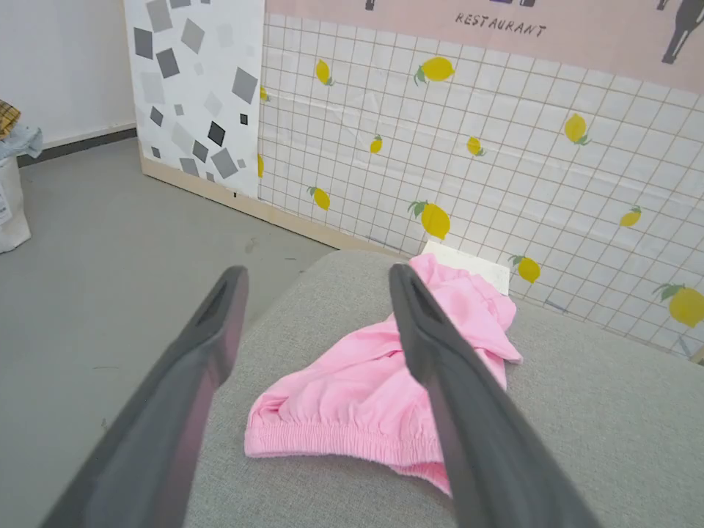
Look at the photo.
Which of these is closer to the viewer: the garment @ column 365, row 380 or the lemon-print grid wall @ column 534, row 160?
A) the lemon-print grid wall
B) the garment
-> B)
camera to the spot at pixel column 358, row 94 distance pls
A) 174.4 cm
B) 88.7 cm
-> B)
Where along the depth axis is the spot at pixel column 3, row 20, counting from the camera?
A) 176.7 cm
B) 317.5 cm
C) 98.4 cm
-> C)
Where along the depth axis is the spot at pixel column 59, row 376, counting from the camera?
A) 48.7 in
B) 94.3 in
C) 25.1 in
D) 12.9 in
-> C)
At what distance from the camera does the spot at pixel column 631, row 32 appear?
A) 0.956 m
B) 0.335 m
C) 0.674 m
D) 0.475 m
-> C)
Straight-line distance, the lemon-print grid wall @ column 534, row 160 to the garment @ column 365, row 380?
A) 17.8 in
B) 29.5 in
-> B)
